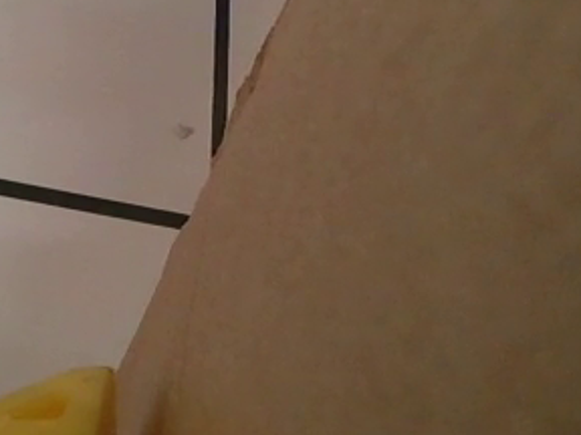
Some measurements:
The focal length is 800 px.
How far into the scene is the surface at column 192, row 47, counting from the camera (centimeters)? The surface at column 192, row 47 sits about 20.2 centimeters away.
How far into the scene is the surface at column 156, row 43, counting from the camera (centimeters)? The surface at column 156, row 43 sits about 19.7 centimeters away.
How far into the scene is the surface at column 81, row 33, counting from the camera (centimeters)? The surface at column 81, row 33 sits about 18.9 centimeters away.
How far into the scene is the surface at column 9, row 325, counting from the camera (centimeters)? The surface at column 9, row 325 sits about 15.3 centimeters away.
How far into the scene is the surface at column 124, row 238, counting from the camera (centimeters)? The surface at column 124, row 238 sits about 17.2 centimeters away.
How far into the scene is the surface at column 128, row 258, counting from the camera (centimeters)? The surface at column 128, row 258 sits about 17.0 centimeters away.
